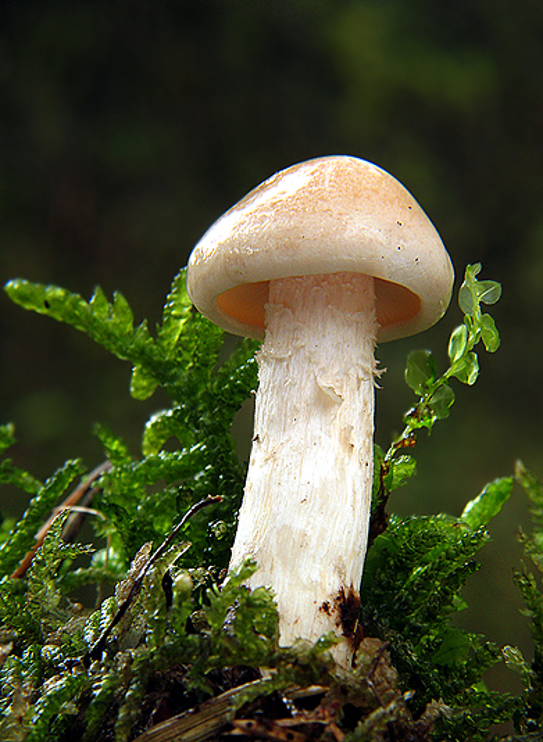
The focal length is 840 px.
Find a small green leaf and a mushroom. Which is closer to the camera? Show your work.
Small green leaf: pixel (488, 504), depth ≈ 11.4 cm
Mushroom: pixel (317, 368), depth ≈ 9.4 cm
Compare the depths: 9.4 < 11.4
Answer: mushroom
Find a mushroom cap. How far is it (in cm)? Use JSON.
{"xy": [324, 244], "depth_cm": 8.5}
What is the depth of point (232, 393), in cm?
11.5
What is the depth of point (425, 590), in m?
0.09
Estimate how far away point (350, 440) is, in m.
0.09
